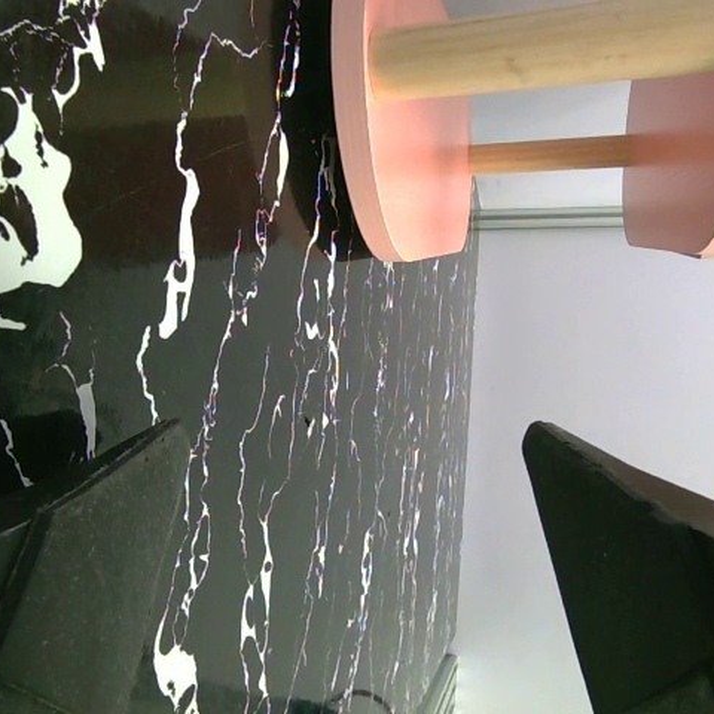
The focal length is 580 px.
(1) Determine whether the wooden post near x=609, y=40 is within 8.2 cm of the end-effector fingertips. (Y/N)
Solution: N
